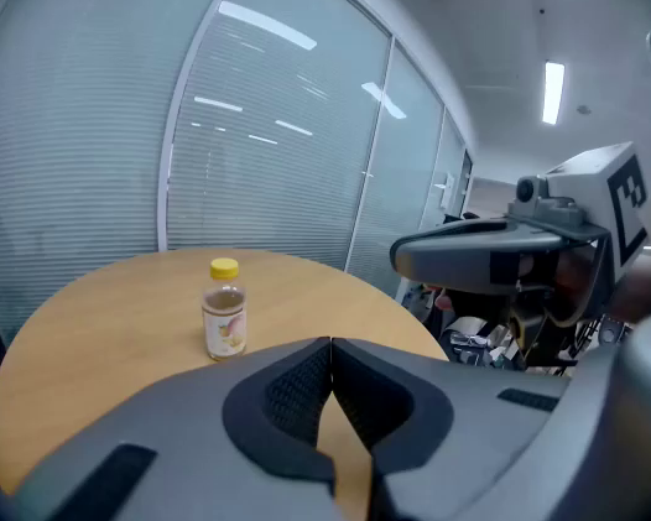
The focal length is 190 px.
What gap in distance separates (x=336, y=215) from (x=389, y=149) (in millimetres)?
648

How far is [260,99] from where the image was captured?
59.6cm

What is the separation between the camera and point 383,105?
961 mm

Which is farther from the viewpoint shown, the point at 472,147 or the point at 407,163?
the point at 472,147

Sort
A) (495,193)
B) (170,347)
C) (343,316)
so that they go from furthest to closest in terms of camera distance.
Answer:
(495,193) > (343,316) > (170,347)

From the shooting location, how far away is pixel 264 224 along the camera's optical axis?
0.843m

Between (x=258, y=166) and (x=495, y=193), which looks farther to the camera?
(x=495, y=193)

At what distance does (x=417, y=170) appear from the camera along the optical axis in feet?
4.801

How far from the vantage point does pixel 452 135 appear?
173.7cm

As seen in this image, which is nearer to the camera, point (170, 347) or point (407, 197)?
point (170, 347)

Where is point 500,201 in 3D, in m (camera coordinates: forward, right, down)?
(2.684, 3.384, -1.099)

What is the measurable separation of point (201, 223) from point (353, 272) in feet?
3.462

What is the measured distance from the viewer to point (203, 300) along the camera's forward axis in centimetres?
24.0

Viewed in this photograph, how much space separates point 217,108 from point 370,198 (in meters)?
1.013

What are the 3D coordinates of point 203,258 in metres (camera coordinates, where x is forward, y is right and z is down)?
(0.609, -0.438, -0.004)

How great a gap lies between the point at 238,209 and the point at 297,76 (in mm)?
678

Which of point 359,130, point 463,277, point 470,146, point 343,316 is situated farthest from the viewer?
point 470,146

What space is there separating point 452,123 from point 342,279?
2.445 m

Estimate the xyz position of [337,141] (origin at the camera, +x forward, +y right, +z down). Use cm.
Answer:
(89.3, 6.1, -64.1)

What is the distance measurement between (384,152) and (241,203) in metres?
0.987

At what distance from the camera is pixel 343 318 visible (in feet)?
1.501

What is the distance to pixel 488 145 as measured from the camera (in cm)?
231.6

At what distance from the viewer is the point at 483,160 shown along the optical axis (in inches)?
97.60
